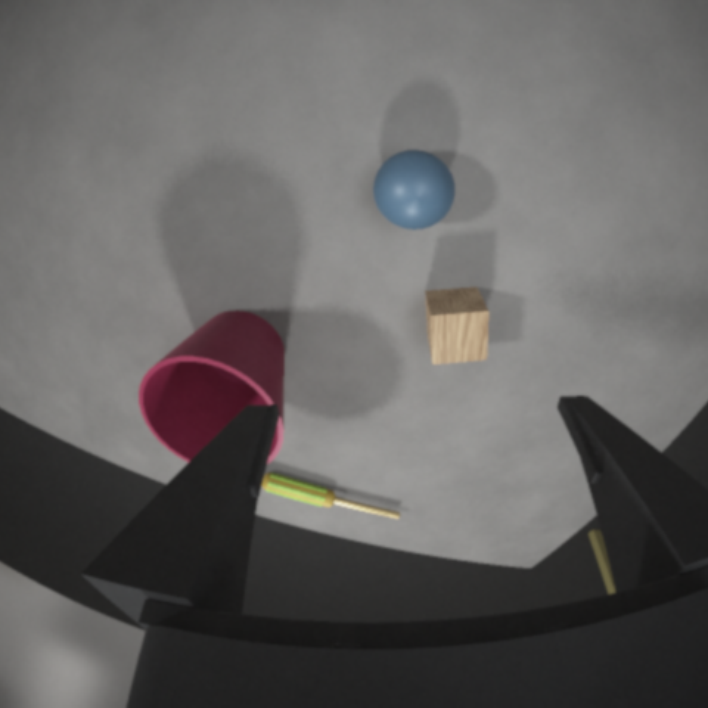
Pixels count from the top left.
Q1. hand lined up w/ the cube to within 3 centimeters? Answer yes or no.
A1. No

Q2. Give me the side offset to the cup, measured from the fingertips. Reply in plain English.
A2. Something like 13.4 centimeters to the left.

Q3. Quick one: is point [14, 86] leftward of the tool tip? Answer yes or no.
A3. Yes

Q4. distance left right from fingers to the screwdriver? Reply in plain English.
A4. It's 7.1 centimeters to the left.

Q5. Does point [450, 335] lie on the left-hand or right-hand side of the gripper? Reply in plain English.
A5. Point [450, 335]? right.

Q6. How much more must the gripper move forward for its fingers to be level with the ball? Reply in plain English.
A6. 10.6 centimeters forward.

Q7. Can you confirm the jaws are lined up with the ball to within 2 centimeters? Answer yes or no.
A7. No

